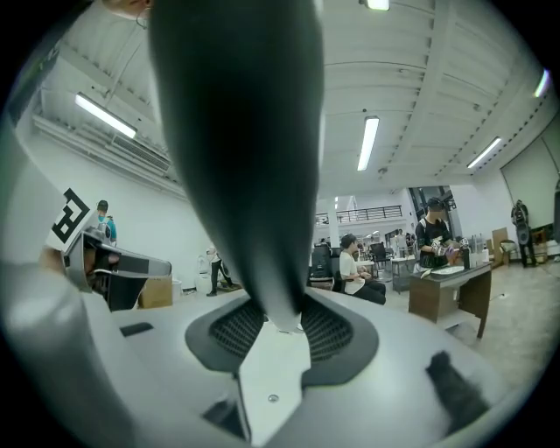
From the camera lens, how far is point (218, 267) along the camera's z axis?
312.5 centimetres

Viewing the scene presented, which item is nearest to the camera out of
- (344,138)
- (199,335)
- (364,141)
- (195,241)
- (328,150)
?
(199,335)

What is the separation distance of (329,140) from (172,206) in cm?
402.5

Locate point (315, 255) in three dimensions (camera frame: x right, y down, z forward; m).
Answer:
(0.923, 0.886, 3.577)

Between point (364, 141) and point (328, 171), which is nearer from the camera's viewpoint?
point (364, 141)

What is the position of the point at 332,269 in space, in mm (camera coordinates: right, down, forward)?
(837, 772, 2044)

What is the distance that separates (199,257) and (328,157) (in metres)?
4.28

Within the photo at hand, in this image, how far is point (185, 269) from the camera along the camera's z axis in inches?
121.07

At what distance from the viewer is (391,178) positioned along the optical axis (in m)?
2.96

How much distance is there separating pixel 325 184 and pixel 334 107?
2.26 meters

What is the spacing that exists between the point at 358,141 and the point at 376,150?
0.53 meters

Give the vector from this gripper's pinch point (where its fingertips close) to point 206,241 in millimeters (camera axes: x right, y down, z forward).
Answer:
(-2437, 547, 3805)

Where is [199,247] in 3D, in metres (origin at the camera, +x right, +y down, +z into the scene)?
(-2.533, 0.730, 3.637)

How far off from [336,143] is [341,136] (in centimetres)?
16.6

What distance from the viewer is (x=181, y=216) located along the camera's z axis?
317.6cm

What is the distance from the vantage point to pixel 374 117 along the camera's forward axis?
3.963 feet

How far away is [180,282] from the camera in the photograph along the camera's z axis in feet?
7.86

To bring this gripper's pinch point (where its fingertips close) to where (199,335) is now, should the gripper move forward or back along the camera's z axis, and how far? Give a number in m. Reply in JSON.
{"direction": "back", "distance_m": 0.063}

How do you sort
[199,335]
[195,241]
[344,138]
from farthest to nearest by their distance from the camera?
[195,241] → [344,138] → [199,335]

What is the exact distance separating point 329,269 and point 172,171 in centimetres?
482.8

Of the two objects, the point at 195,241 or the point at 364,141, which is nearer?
the point at 364,141

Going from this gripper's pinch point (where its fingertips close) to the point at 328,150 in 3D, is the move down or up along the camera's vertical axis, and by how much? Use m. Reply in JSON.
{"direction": "up", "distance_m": 1.463}

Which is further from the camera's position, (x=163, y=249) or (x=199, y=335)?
(x=163, y=249)

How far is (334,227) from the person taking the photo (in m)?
3.24

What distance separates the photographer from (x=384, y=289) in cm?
153.2

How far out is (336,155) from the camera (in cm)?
240.3

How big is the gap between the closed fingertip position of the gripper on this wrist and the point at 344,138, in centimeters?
264.6
